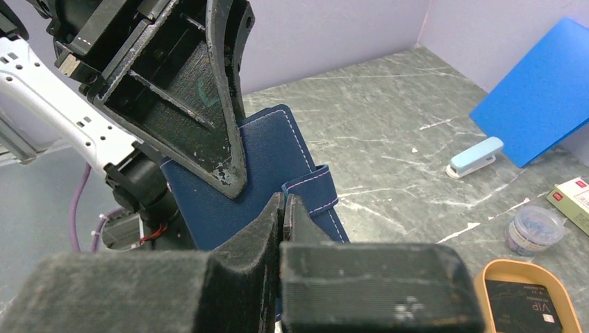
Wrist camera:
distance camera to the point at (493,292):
15.8 inches
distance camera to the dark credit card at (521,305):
15.3 inches
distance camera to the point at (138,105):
6.1 inches
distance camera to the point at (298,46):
28.7 inches
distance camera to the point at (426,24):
32.7 inches
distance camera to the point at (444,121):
25.8 inches
